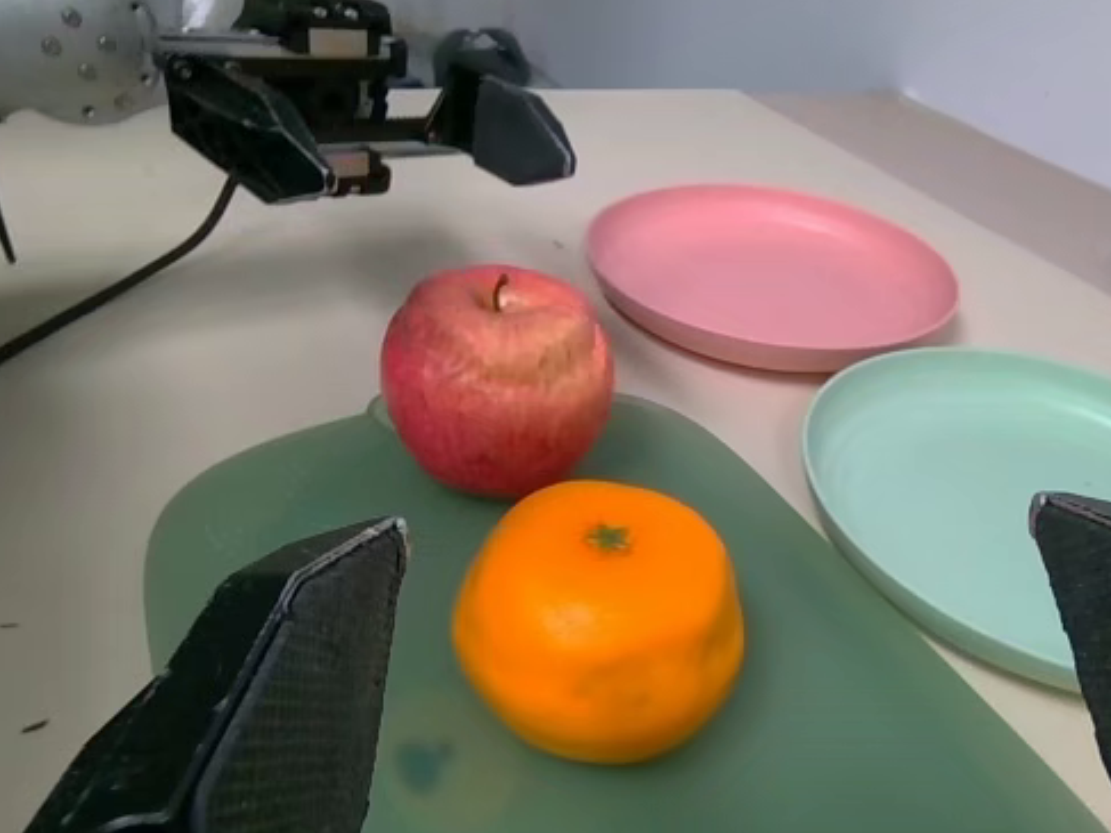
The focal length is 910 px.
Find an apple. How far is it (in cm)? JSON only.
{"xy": [493, 357], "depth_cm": 27.3}
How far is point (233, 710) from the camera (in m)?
0.06
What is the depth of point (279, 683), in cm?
6.8
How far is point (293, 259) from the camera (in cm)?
44.3
